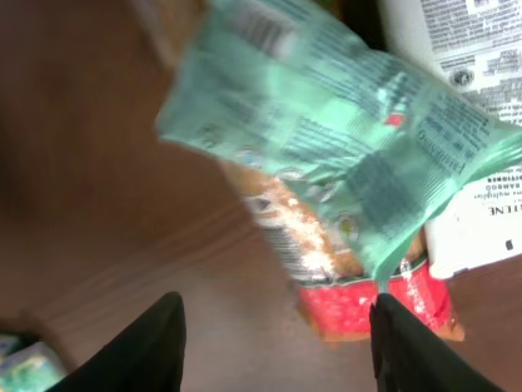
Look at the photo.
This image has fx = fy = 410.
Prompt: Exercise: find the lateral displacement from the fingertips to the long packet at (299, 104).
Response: 0.008m to the right.

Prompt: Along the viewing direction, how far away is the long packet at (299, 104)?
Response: 0.143m.

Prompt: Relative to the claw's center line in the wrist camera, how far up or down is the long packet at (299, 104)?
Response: 0.031m up.

